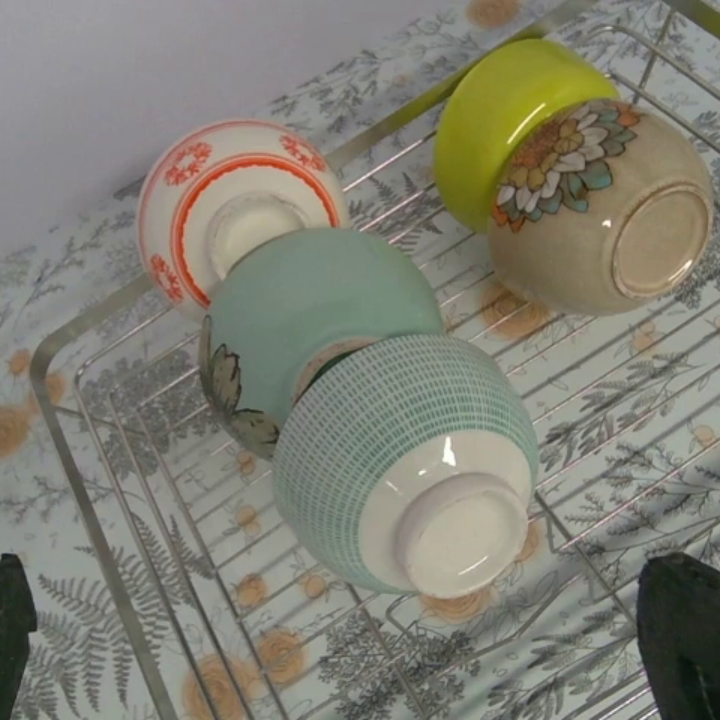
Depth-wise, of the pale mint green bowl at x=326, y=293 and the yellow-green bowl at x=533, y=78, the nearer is the pale mint green bowl.
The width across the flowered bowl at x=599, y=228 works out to 10.4 cm.
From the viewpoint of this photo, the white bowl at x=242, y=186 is 29.8 cm away.
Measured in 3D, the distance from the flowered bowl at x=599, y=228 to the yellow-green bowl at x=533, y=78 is 9.3 cm.
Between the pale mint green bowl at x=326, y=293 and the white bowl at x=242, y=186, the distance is 7.1 cm.
